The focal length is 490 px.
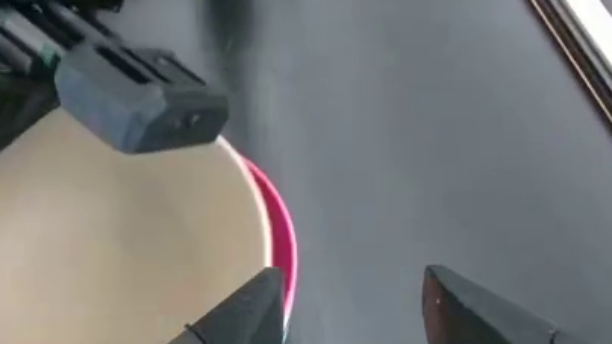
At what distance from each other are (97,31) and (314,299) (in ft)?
0.94

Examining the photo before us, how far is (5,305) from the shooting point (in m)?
0.22

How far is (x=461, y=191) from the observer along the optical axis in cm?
46.1

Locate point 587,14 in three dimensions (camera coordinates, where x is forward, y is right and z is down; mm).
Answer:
(1825, 1038, -581)

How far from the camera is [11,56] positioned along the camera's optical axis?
17.6 cm

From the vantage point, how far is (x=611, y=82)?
51.9 centimetres

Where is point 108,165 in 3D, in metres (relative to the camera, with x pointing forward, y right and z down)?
(0.242, -0.098, -0.003)

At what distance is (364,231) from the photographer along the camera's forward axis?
0.43 m

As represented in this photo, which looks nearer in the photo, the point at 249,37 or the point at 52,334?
the point at 52,334

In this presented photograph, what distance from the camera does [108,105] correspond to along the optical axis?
0.14 meters

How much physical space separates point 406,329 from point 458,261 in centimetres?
7.9

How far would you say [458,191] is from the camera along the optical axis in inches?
18.14

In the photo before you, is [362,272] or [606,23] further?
[606,23]

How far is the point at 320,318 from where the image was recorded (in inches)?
15.35

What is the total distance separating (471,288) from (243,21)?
52.5 cm

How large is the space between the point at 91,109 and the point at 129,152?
1.7cm

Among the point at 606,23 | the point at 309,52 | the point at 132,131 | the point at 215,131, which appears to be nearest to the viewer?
the point at 132,131

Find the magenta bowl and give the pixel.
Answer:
[277,237]
